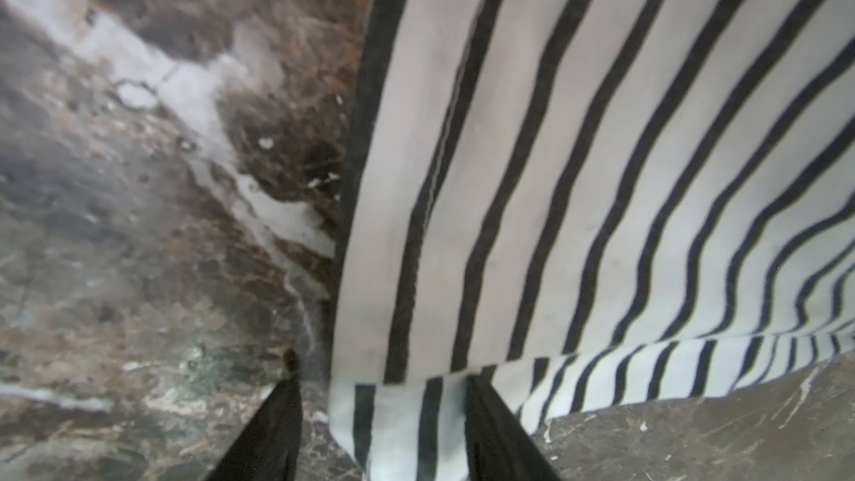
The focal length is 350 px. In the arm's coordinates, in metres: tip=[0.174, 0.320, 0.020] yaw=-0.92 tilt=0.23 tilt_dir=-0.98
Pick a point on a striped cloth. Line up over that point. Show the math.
Striped cloth: pixel (613, 195)
Going straight down, the gripper lands at: (382, 392)
Gap right in the picture ≈ 0.060 m
Gap up in the picture ≈ 0.049 m
Picture right, in the arm's axes = (cos(yaw), sin(yaw)) = (cos(-0.92), sin(-0.92)) = (0.606, -0.796)
Picture up, in the arm's axes = (-sin(yaw), cos(yaw)) = (0.796, 0.606)
Move = gap right × picture right + gap up × picture up = 0.060 × (0.606, -0.796) + 0.049 × (0.796, 0.606) = (0.075, -0.018) m
New position = tip + move = (0.174, 0.320) + (0.075, -0.018) = (0.249, 0.302) m
Length of the move = √(0.075² + (-0.018)²) = 0.077 m
Already lined up (within 0.02 m)? 0.077 ≥ 0.02, so no
